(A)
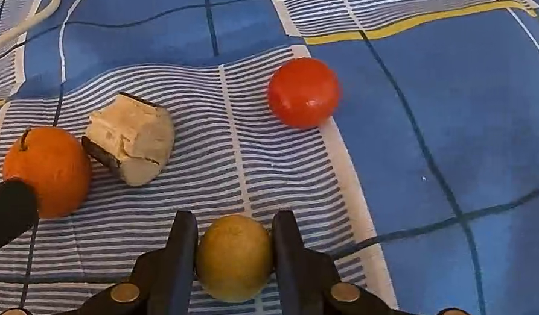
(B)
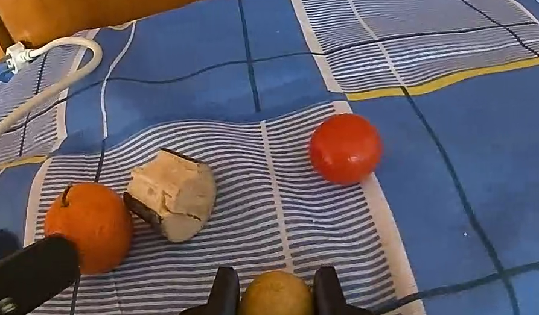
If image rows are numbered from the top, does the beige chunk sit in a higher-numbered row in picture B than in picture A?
Yes.
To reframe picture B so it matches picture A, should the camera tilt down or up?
Down.
